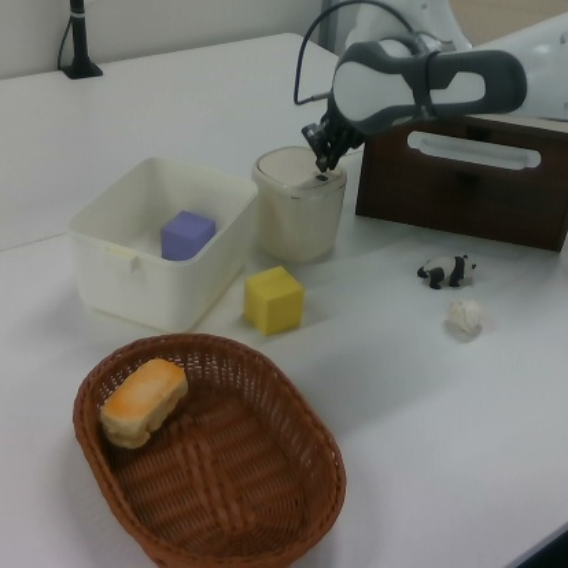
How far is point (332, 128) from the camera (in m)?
1.144
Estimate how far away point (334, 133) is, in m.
1.158
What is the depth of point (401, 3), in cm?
95.5
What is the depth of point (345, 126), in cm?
115.2
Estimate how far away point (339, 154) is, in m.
1.220
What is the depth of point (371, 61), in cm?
89.9
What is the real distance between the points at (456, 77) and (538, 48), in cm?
8.4
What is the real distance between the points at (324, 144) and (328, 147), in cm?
1.3
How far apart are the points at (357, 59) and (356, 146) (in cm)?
31.2
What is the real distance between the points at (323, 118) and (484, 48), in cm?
37.2
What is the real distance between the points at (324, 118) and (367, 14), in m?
0.189
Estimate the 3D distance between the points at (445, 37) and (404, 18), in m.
0.054
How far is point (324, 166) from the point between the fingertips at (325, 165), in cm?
2.1
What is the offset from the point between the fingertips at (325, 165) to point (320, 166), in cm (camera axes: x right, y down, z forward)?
-0.8, 0.4, -2.0
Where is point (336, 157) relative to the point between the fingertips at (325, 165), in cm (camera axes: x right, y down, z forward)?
1.6, -1.0, -1.9
